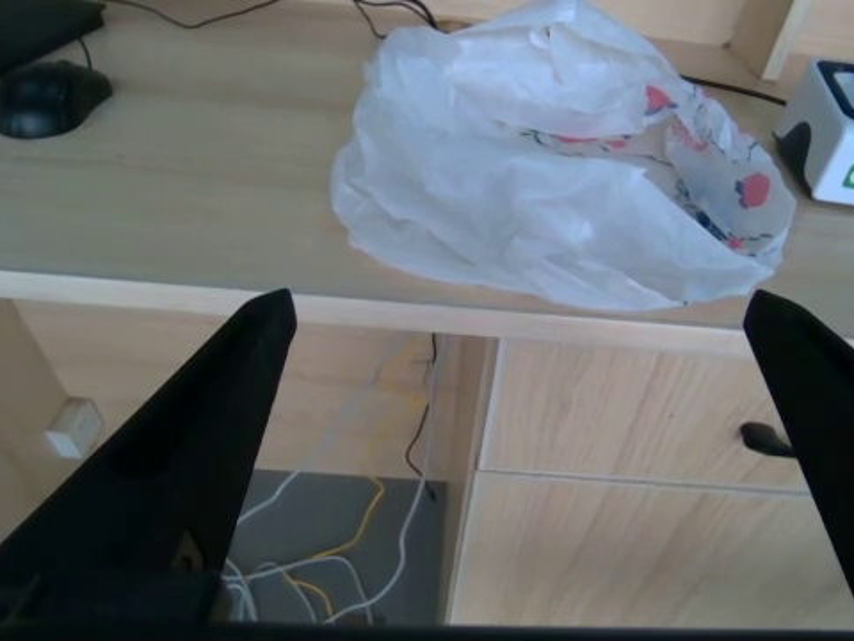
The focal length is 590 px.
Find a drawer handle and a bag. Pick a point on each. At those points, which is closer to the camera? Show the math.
Drawer handle: pixel (760, 437), depth: about 37.7 cm
Bag: pixel (550, 177), depth: about 23.7 cm
Comparison: 23.7 < 37.7
Closer: bag
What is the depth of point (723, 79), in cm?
61.8
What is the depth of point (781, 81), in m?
0.632
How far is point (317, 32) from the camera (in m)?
0.599
